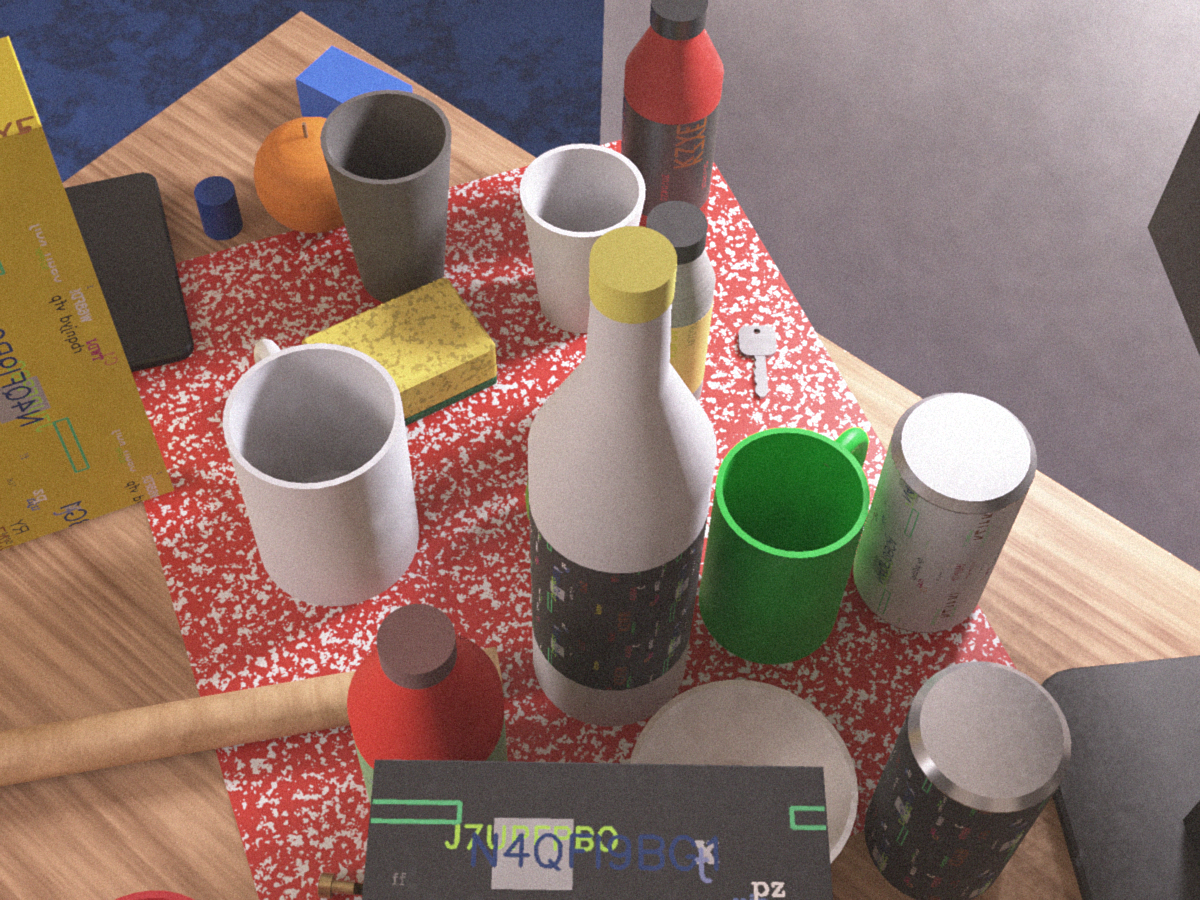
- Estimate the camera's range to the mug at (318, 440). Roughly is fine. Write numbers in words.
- Eight hundred thirty-three millimetres.
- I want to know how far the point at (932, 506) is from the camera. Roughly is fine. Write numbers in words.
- Seven hundred twenty-two millimetres.
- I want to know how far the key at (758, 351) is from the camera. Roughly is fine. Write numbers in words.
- Nine hundred ten millimetres.
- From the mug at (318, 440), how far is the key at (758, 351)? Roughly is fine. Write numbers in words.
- Two hundred fifty-one millimetres.
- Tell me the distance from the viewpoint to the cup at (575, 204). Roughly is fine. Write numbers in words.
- Nine hundred one millimetres.
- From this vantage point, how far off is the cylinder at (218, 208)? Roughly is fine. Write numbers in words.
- Nine hundred twenty-nine millimetres.
